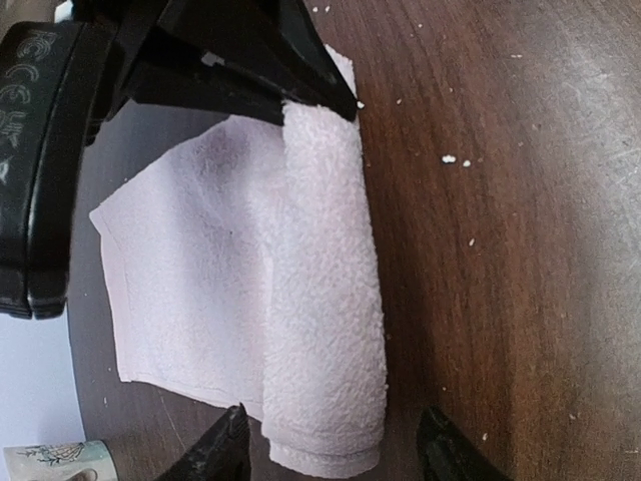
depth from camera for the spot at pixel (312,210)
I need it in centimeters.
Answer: roughly 9.7 cm
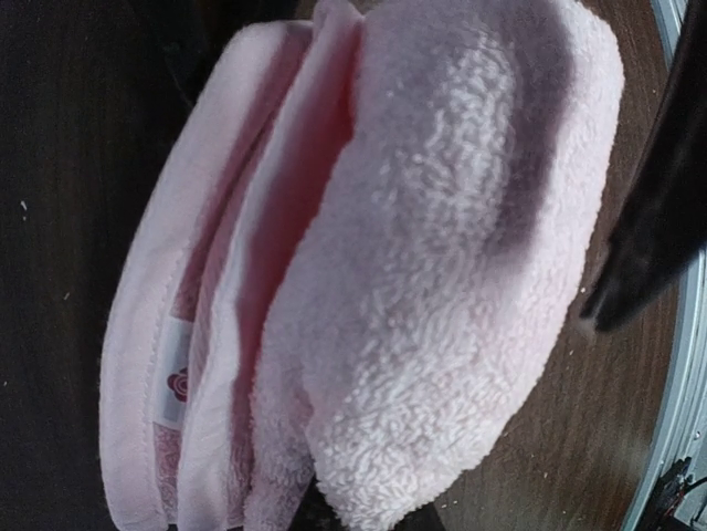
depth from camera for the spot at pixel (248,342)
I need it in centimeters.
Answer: roughly 7.4 cm
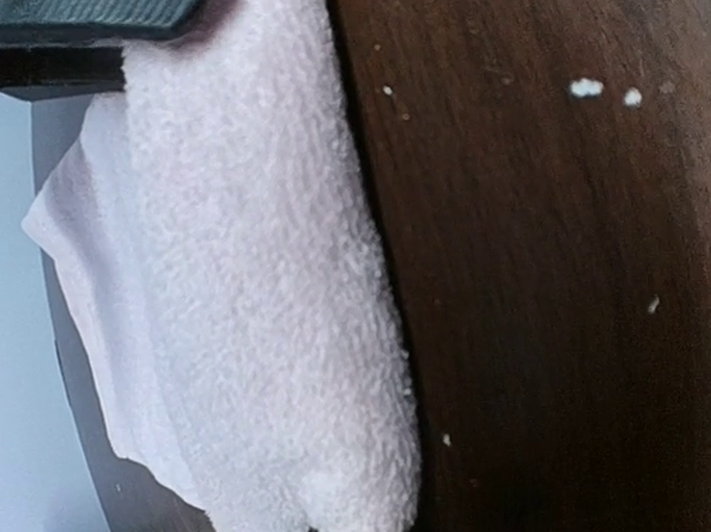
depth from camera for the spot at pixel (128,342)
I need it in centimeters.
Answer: roughly 16.1 cm
